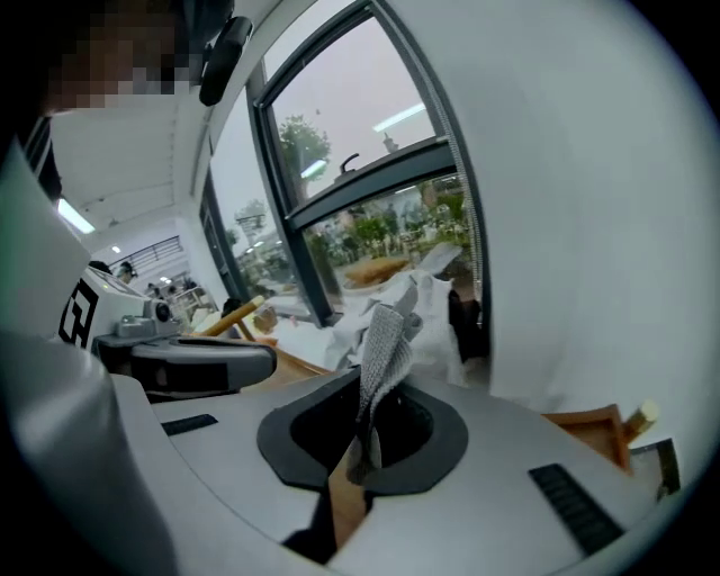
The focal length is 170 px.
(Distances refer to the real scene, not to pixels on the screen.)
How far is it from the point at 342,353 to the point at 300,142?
974 mm

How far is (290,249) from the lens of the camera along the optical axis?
0.874 m

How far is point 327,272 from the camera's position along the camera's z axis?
1005 mm

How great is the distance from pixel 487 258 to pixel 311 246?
2.887 feet

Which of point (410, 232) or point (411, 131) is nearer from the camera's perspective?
point (411, 131)

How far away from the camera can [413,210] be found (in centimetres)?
58.5

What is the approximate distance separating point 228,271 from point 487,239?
252.0 centimetres

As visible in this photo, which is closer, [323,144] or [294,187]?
[323,144]

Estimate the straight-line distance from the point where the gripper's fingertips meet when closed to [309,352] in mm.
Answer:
869

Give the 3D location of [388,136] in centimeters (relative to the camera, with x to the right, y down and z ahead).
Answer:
(7.2, -49.8, 45.6)

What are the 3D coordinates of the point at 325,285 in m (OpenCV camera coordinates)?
(-0.260, -0.005, 1.047)

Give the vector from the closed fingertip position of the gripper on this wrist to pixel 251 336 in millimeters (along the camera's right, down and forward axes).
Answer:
(-293, 79, 275)

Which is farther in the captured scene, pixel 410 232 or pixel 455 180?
pixel 410 232

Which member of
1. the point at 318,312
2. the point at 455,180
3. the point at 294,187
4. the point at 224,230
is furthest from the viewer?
the point at 224,230

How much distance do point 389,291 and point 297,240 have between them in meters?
0.614

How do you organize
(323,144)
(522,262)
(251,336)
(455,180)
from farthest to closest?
(323,144)
(455,180)
(251,336)
(522,262)

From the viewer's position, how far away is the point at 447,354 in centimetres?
31.2

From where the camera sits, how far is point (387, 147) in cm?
47.7

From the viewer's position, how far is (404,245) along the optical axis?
26.75 inches

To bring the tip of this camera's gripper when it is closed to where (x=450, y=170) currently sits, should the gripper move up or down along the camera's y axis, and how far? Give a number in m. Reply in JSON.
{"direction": "up", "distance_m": 0.388}

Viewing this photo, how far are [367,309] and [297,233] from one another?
59.5cm

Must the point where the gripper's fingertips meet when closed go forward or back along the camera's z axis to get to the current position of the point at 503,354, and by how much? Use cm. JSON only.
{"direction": "forward", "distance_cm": 15.8}

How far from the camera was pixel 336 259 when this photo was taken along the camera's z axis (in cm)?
91.1

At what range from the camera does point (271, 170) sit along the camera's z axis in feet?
2.450

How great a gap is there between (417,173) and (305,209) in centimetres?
54.1

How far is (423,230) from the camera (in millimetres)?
604

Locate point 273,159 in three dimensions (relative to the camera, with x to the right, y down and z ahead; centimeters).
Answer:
(-50.4, -68.7, 72.5)
